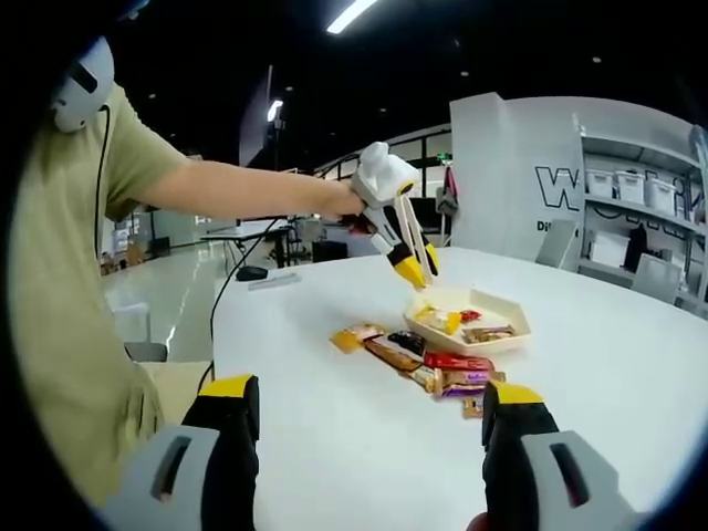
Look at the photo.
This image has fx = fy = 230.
- What's the distance to point 545,354 from the camera position?
- Maybe 9.8 inches.
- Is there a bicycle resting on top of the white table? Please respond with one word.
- No
- Estimate, in the real 3D scene, the distance from point 187,324 to point 457,303.
- My estimate is 82.9 inches.
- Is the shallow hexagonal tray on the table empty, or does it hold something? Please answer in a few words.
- Holding several wrapped packets
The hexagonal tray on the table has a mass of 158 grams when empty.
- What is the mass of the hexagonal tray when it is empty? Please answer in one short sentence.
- The empty hexagonal tray has a mass of 158 grams.
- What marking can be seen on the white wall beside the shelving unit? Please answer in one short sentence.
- The wall bears large dark outlined lettering that begins with a W.
- Please estimate how far point 303,462 lies from the yellow packet at 448,321.
- My estimate is 10.9 inches.
- How far is point 407,410 from where the picture was taken?
- It's roughly 7.7 inches from the lens.
